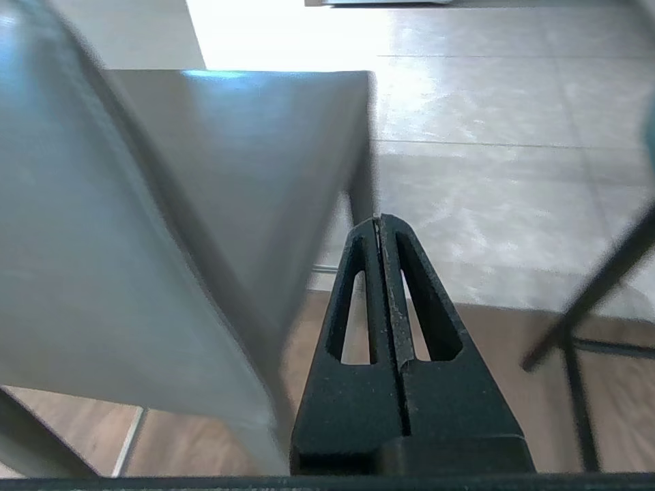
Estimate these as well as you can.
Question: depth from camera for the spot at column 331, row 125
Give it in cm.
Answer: 43.8 cm

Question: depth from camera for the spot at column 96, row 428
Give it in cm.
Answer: 85.6 cm

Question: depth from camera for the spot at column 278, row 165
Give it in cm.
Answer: 39.5 cm

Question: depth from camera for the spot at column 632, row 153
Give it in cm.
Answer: 125.0 cm

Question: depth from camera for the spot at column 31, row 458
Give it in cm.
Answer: 53.6 cm

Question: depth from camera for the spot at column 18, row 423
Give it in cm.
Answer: 51.4 cm

